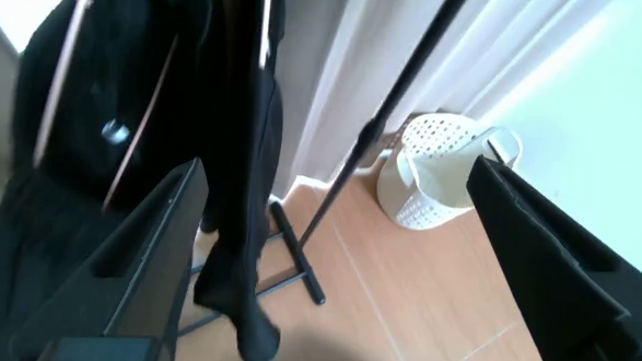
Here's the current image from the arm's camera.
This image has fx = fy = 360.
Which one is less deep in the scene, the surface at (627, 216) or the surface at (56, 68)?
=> the surface at (56, 68)
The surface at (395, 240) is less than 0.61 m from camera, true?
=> no
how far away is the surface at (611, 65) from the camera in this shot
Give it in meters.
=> ~1.030 m
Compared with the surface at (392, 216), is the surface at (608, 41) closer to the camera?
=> yes
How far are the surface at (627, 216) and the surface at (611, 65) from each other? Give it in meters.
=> ~0.489 m
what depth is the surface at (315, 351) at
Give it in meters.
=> ~1.138 m
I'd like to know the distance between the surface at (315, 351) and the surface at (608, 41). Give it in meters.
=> ~1.267 m
